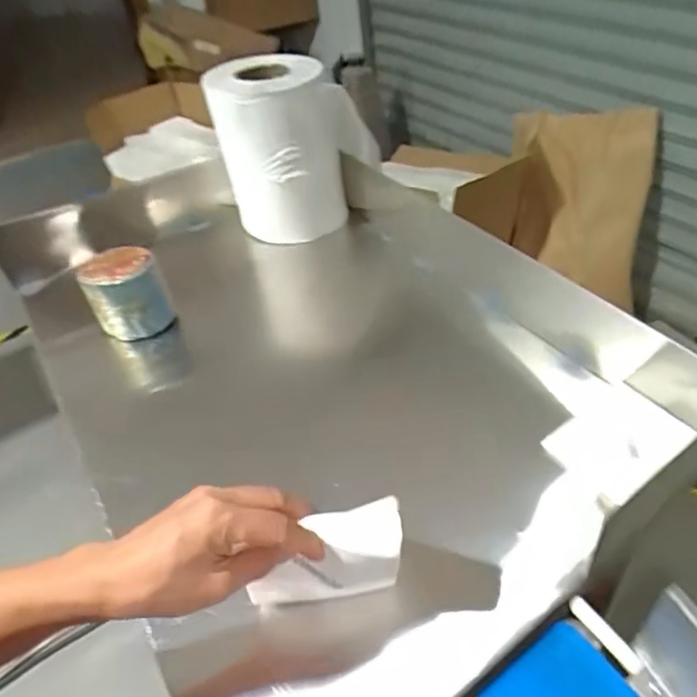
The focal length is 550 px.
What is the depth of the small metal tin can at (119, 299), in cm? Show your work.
Edge pixels: (110, 248), (146, 339)
Actual span ≈ 12.3 cm
Apparent span = √((146 − 110)² + (339 − 248)²) = 98 px
Depth = focal length × actual span ÷ apparent span = 550 × 12.3 ÷ 98 = 69.0 cm
